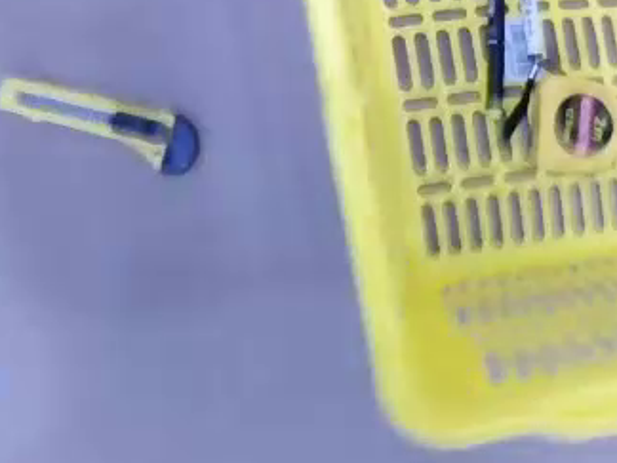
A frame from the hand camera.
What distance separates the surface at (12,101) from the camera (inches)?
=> roughly 16.7 in
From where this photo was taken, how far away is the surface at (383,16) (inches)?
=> roughly 16.3 in
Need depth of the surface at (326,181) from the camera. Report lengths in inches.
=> roughly 16.9 in
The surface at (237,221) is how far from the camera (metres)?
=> roughly 0.434 m
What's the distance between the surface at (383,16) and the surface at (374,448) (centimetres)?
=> roughly 28.0 cm
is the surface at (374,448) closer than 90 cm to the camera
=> yes
